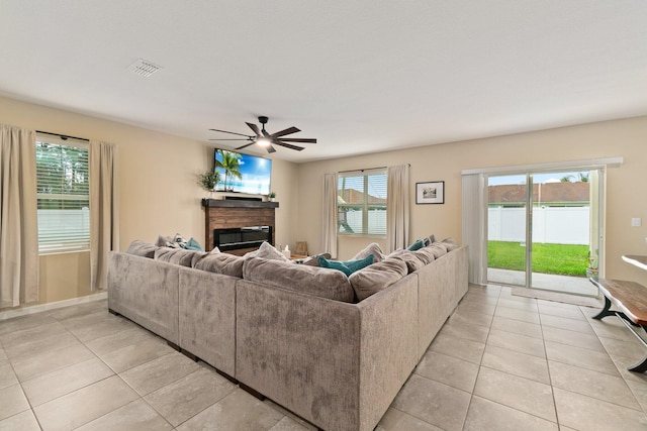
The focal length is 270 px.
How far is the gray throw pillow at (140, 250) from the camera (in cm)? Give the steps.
Edge pixels: (128, 246), (154, 252)
Actual size ≈ 31.3 cm
Size in pixels = √((154 - 128)² + (252 - 246)²) = 27 px
Distance from the camera = focal length × actual size / size in pixels = 270 × 31.3 / 27 = 313.0 cm
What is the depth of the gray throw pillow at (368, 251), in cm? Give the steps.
Edge pixels: (353, 257), (384, 257)
Actual size ≈ 29.7 cm
Size in pixels = 384 - 353 = 31 px
Distance from the camera = focal length × actual size / size in pixels = 270 × 29.7 / 31 = 258.7 cm
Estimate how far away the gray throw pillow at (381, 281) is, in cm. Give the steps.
Edge pixels: (353, 289), (406, 263)
Actual size ≈ 38.0 cm
Size in pixels = √((406 - 353)² + (289 - 263)²) = 59 px
Distance from the camera = focal length × actual size / size in pixels = 270 × 38.0 / 59 = 173.9 cm
